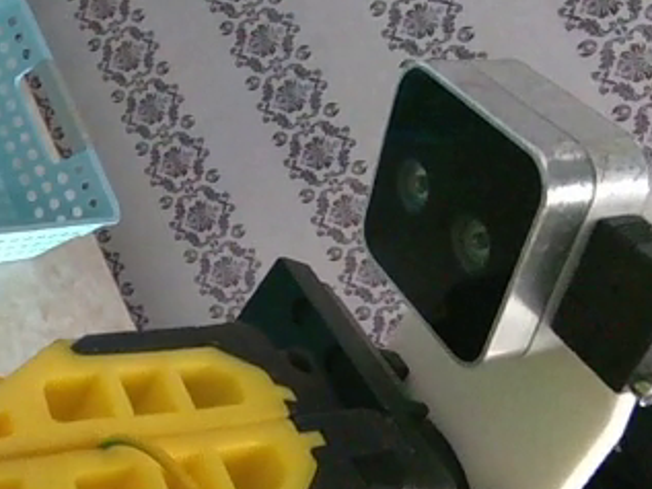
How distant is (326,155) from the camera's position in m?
0.746

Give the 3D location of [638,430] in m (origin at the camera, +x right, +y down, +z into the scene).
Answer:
(0.072, 0.043, 0.192)

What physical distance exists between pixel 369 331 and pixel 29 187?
1.060 ft

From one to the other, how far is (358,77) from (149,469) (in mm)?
640

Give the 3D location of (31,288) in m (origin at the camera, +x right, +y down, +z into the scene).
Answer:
(-0.228, 0.034, 0.609)

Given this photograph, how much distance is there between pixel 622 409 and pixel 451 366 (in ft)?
0.113

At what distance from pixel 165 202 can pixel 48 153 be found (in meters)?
0.186

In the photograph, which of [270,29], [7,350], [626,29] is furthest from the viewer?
[270,29]

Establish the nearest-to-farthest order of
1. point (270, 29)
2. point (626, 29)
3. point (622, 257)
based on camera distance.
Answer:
point (622, 257)
point (626, 29)
point (270, 29)

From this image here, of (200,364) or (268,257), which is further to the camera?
(268,257)

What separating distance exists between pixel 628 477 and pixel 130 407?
0.404ft

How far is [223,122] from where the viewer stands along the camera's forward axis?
772mm

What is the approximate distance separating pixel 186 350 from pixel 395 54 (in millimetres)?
610

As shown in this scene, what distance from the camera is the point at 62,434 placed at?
12.4cm

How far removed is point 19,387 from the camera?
0.424 feet

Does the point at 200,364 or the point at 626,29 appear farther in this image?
the point at 626,29

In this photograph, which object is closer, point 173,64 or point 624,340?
point 624,340

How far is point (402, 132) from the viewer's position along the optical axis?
151 mm

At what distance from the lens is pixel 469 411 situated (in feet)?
0.532

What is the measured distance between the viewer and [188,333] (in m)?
0.153

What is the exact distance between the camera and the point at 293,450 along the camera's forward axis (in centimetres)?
13.4

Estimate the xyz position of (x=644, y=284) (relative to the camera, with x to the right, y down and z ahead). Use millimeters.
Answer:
(48, 6, 126)

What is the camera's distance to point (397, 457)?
0.141 meters
